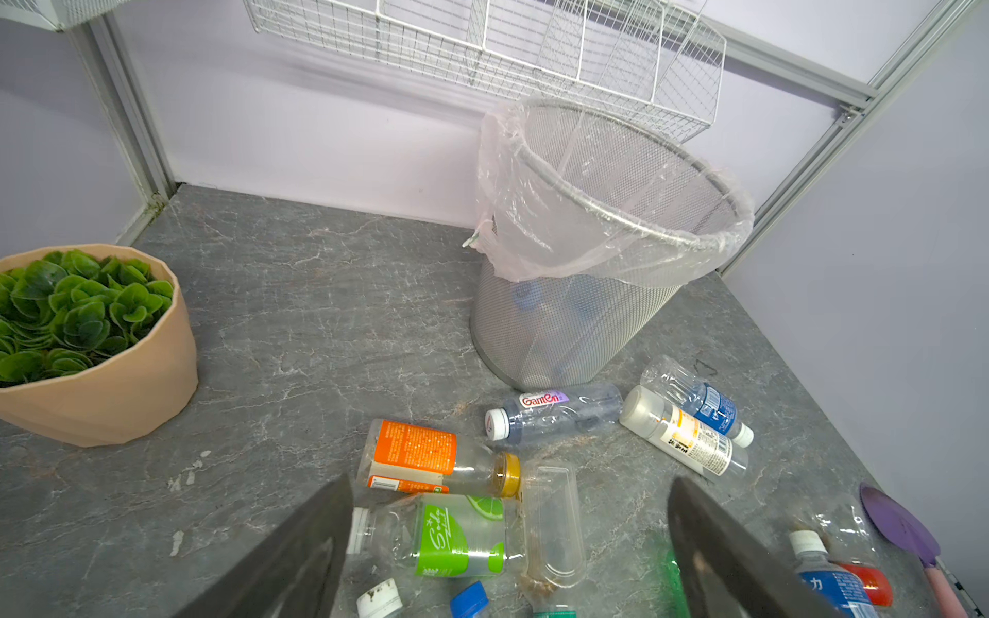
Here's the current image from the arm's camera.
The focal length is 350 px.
more distant of the purple scoop located at (898, 524) / the lime-green-label bottle located at (461, 548) - the purple scoop
camera range to the green plant located at (87, 323) - 10.5 inches
the lime-green-label bottle located at (461, 548) width estimate - 2.9 inches
